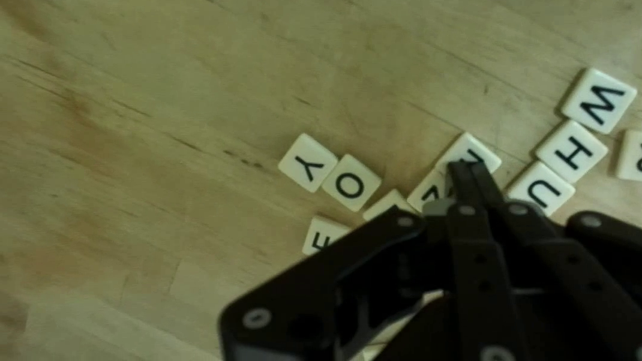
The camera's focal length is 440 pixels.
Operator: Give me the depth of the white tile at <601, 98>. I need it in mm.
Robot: 154
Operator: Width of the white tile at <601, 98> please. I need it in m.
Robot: 0.020
